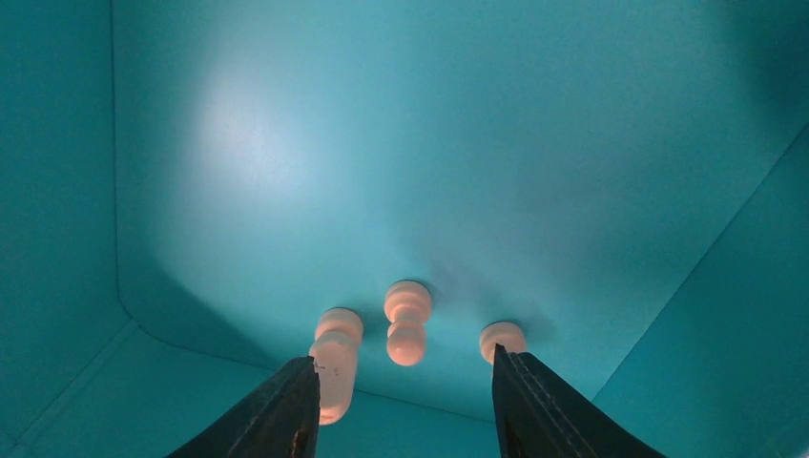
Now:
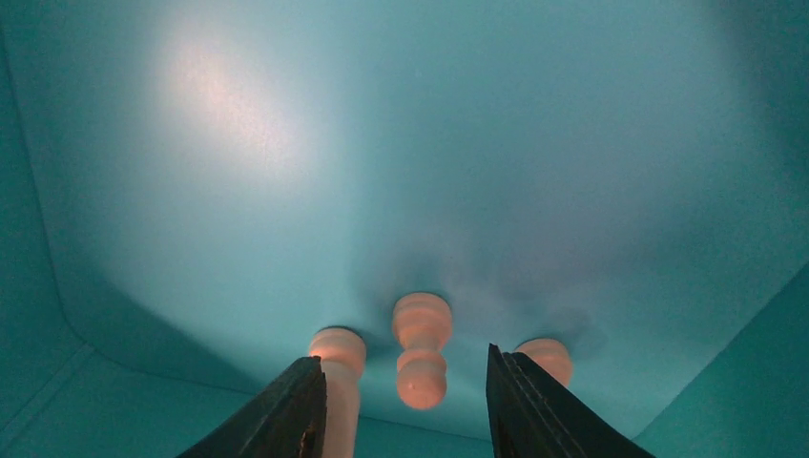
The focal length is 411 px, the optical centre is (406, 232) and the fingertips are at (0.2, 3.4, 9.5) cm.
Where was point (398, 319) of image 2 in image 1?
[389, 300]
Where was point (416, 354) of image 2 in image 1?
[403, 323]
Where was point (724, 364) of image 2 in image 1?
[644, 349]
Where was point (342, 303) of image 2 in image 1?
[344, 289]
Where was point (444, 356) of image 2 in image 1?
[425, 330]
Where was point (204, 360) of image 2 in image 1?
[228, 336]
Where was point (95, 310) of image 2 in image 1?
[143, 289]
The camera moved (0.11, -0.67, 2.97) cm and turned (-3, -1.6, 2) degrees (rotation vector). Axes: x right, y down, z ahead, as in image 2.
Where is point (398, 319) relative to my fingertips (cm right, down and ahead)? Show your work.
Same point in image 1: (389, 300)
Lens distortion: small
Corrected for the turn = (389, 300) rotated by (3, 1.6, -2) degrees = (403, 278)
Parallax in y = 278 - 319 = -41 px
Pixels from centre = 278 - 232 = 46 px
Depth = (focal length * move down - pixels from centre * move ahead) / parallax = (411 * (-0.67) - 46 * 2.97) / (-41) = (-275.37 - 136.62) / (-41) = -411.99 / (-41) = 10.0 cm
Right of the camera = (x - centre x) * depth / focal length = (398 - 406) * 10.0 / 411 = -0.2 cm
Down from the camera = (y - centre y) * depth / focal length = (319 - 232) * 10.0 / 411 = 2.1 cm
Offset = (right, down, depth) - fingertips = (-0.2, 2.1, 10.0) - (0.2, 3.4, 9.5) = (-0.4, -1.3, 0.5) cm
Is that point where the fingertips would close? maybe
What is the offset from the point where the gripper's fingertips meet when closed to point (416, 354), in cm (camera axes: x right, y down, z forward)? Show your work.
Same point in image 1: (403, 323)
Lens distortion: small
Corrected for the turn = (403, 323) rotated by (3, 1.6, -2) degrees = (417, 301)
Parallax in y = 301 - 354 = -53 px
Pixels from centre = 301 - 232 = 69 px
Depth = (focal length * move down - pixels from centre * move ahead) / parallax = (411 * (-0.67) - 69 * 2.97) / (-53) = (-275.37 - 204.93) / (-53) = -480.3 / (-53) = 9.1 cm
Right of the camera = (x - centre x) * depth / focal length = (416 - 406) * 9.1 / 411 = 0.2 cm
Down from the camera = (y - centre y) * depth / focal length = (354 - 232) * 9.1 / 411 = 2.7 cm
Offset = (right, down, depth) - fingertips = (0.2, 2.7, 9.1) - (0.2, 3.4, 9.5) = (0.0, -0.7, -0.4) cm
Is that point where the fingertips would close? yes
